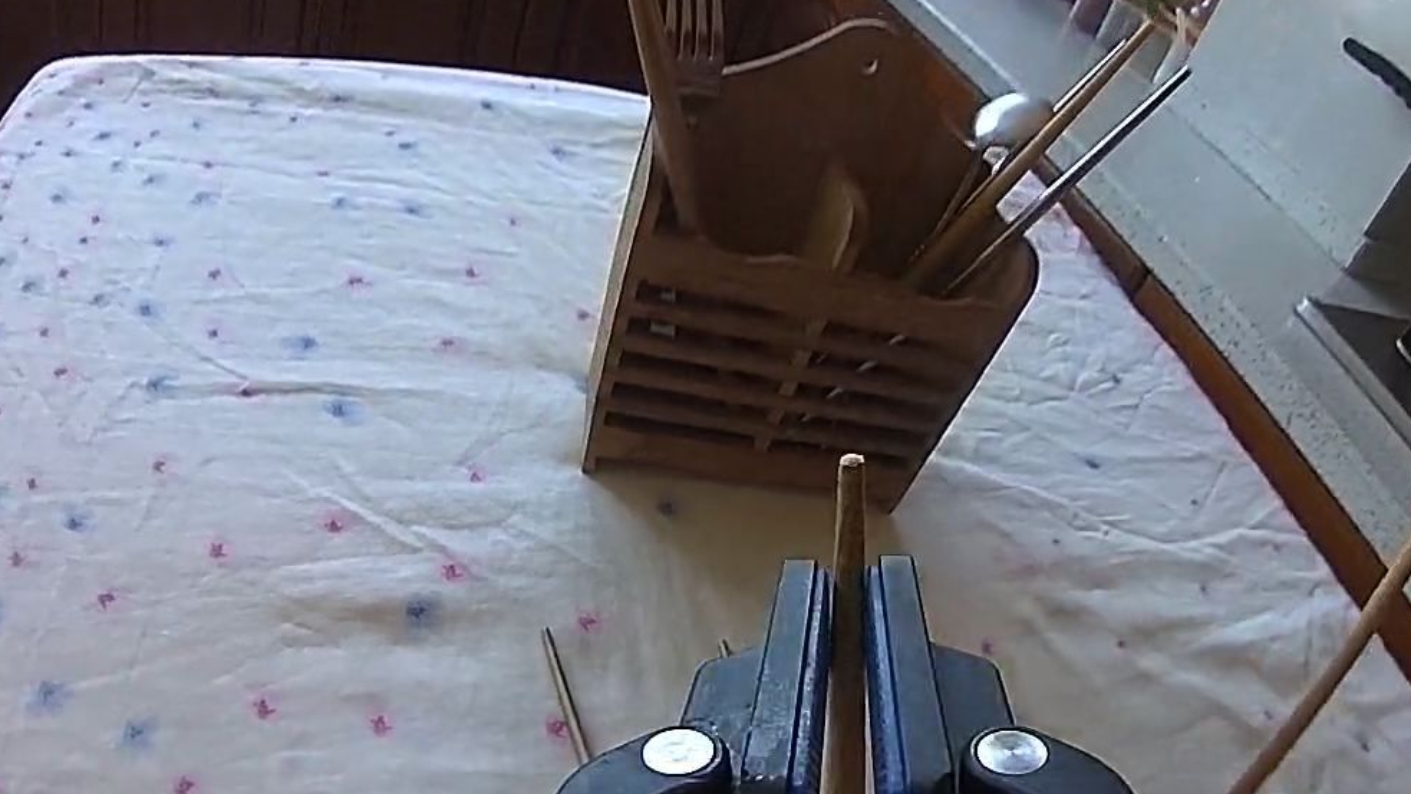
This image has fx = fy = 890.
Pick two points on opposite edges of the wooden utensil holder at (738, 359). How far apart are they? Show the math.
True size ≈ 18.8 cm
Edge pixels: (792, 487), (851, 27)
Size in the image = √((851 − 792)² + (487 − 27)²) = 464 px
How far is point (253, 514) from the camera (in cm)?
26.5
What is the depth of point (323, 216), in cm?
39.5
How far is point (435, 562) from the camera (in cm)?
28.6
